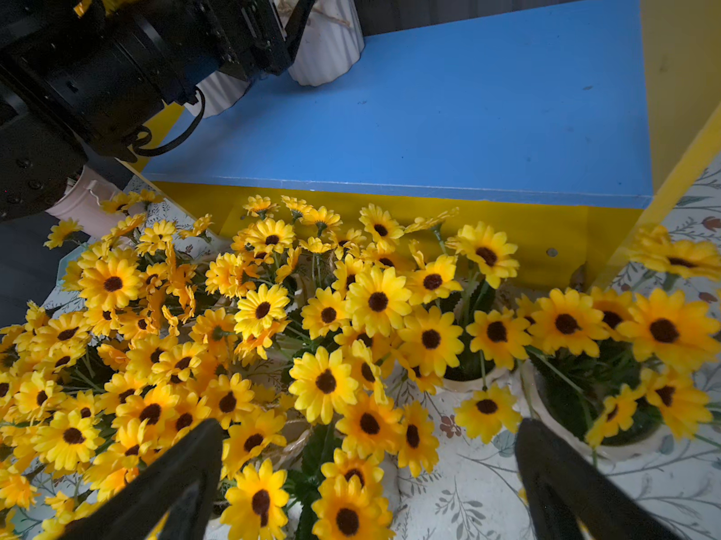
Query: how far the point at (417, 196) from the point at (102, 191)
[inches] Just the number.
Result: 21.9
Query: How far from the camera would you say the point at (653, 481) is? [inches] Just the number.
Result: 8.6
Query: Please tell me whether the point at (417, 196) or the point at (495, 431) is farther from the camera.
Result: point at (417, 196)
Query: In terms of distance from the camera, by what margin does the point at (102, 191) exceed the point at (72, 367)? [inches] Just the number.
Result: 8.6
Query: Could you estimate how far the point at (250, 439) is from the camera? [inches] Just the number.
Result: 7.2
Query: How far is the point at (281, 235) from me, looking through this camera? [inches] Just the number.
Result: 10.0
